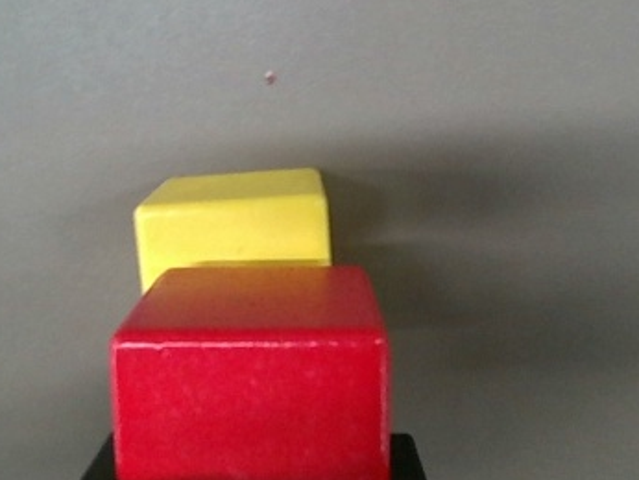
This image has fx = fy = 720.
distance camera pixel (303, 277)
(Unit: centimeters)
16.9 centimeters
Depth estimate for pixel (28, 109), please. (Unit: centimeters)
21.8 centimeters
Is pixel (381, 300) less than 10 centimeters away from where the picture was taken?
no
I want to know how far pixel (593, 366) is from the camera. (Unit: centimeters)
24.6 centimeters
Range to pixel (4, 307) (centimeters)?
23.5 centimeters
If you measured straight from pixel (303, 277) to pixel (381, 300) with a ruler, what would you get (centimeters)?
7.2 centimeters
